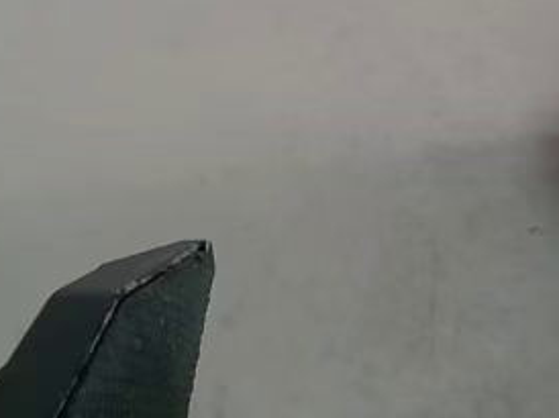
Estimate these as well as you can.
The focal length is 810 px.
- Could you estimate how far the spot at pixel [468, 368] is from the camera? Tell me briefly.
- Somewhere near 16.9 cm.
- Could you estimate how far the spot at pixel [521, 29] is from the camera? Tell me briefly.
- Somewhere near 27.4 cm.
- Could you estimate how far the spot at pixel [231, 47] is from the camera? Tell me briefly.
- Somewhere near 27.0 cm.
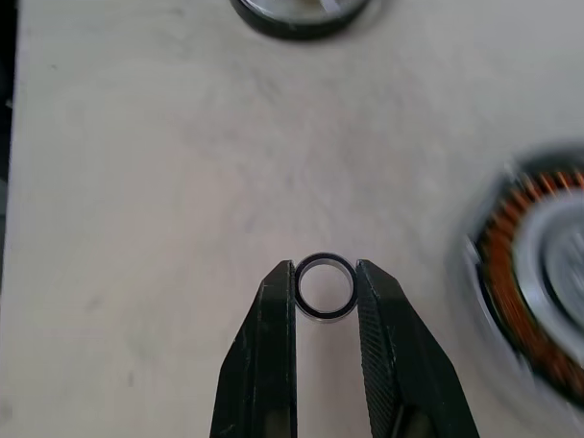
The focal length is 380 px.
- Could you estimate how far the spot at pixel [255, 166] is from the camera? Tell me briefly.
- Somewhere near 16.0 cm.
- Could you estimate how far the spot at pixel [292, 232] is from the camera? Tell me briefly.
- Somewhere near 14.6 cm.
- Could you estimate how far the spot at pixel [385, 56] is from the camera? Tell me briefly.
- Somewhere near 18.4 cm.
